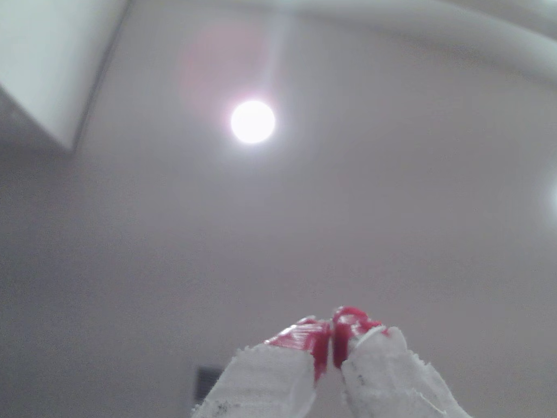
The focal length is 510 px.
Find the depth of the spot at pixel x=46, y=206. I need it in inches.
That's 33.1 in.
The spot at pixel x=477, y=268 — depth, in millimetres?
Depth: 878 mm.
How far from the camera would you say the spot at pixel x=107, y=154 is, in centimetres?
Somewhere near 86.8 cm.
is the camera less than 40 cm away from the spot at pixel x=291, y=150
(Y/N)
N
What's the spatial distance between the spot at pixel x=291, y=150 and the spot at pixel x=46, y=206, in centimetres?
Roughly 46.7 cm in a straight line.
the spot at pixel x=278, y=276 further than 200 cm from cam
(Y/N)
N
